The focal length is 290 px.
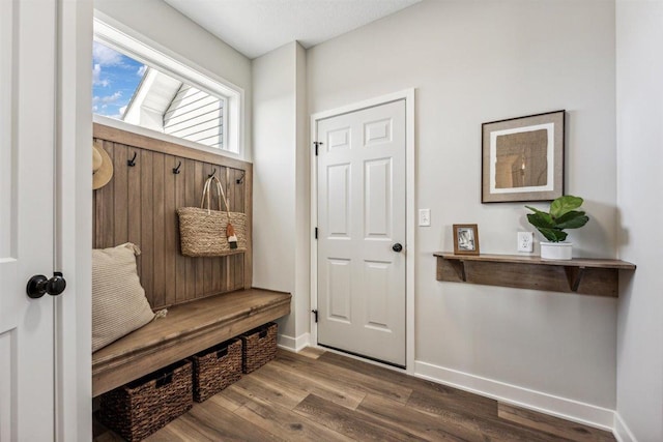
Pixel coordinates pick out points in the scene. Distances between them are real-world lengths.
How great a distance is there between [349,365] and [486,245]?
1.37 meters

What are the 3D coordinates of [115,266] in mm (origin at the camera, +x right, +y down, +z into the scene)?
(-1187, 250, 1573)

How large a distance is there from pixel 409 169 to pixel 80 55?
1866mm

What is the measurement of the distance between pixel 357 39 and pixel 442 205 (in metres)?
1.56

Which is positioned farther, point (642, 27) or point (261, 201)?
point (261, 201)

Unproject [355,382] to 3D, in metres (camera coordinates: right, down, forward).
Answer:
(0.17, 1.15, 2.03)

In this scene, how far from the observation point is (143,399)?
150 centimetres

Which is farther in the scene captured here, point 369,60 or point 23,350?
point 369,60

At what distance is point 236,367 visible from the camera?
2043 millimetres

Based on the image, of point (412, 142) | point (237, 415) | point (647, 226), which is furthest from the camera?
point (412, 142)

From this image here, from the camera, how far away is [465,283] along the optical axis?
76.3 inches

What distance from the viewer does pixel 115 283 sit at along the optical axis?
1.53 meters

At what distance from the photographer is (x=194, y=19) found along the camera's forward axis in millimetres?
2273

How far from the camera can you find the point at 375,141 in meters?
2.30

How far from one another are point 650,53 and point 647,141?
38 centimetres

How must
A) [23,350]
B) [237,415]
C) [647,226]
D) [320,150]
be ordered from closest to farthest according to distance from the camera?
[23,350] → [647,226] → [237,415] → [320,150]

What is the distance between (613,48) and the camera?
1554 millimetres

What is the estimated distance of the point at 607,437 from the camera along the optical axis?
1504 mm

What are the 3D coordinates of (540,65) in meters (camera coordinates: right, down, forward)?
(1.26, -0.94, 1.73)

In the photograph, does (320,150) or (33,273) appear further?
(320,150)

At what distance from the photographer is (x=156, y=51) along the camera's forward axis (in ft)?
6.79

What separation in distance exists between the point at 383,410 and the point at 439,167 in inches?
64.0

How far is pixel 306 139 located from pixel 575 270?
2175mm
